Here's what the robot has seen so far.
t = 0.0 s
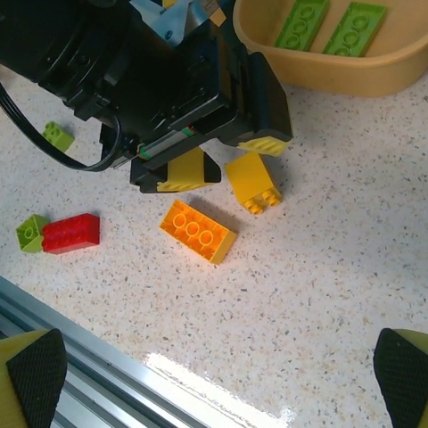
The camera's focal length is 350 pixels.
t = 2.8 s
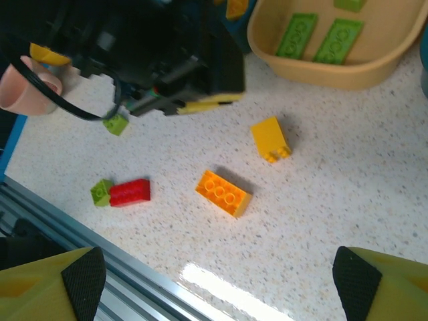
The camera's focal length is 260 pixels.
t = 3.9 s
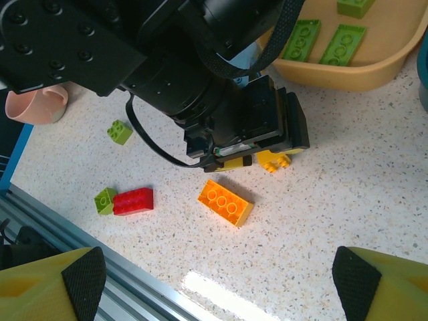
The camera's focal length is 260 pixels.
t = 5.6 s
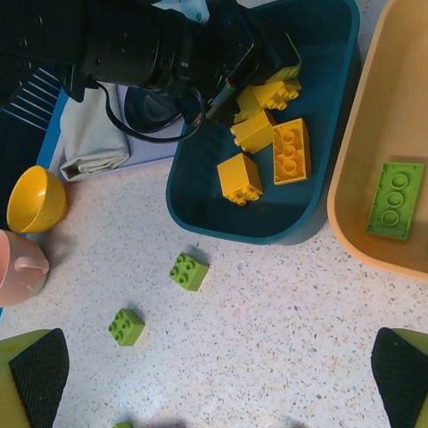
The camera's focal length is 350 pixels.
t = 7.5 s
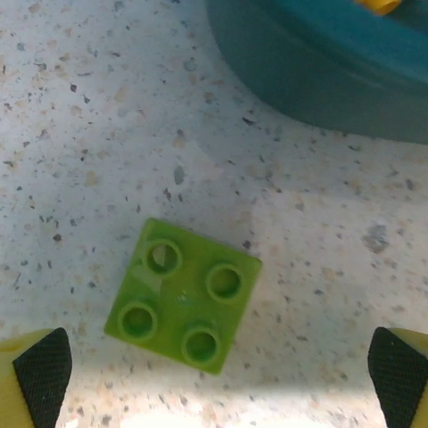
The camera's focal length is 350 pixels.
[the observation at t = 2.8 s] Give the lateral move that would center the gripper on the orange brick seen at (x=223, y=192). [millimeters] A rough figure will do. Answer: right by 8 mm
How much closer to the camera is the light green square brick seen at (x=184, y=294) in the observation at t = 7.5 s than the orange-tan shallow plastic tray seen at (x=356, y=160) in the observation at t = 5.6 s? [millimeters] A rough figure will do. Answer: 193 mm
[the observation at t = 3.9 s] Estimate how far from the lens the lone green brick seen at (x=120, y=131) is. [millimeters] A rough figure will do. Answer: ~444 mm
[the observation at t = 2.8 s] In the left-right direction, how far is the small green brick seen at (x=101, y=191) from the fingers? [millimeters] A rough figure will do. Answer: left by 182 mm
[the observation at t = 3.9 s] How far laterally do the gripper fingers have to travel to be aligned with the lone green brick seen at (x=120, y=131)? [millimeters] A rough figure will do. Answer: left by 163 mm
